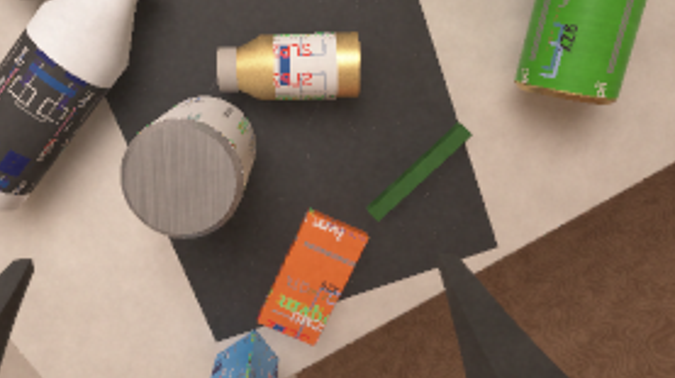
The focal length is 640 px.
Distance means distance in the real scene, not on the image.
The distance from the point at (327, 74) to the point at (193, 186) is 12.0 centimetres.
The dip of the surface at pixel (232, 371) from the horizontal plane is 90 degrees.
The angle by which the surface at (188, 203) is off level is 0 degrees.
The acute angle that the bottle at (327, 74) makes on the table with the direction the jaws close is 2 degrees.
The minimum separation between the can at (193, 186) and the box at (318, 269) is 5.4 centimetres.
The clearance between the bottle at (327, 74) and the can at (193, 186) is 0.8 centimetres.
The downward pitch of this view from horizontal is 74 degrees.
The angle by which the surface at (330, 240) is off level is 1 degree.
